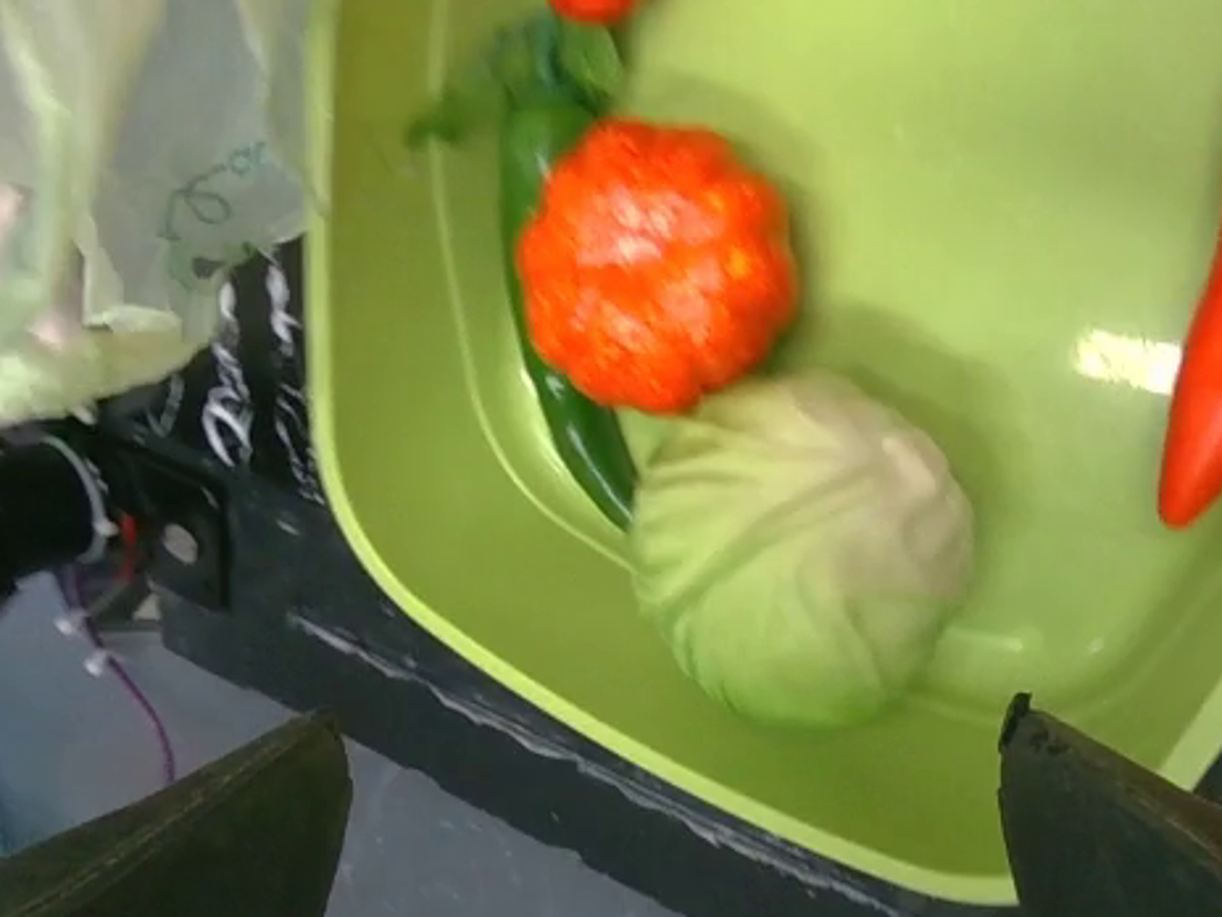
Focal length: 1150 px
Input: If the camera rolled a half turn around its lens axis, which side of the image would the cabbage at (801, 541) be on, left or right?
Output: left
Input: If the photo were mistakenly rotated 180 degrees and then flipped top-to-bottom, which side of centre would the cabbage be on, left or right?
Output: left
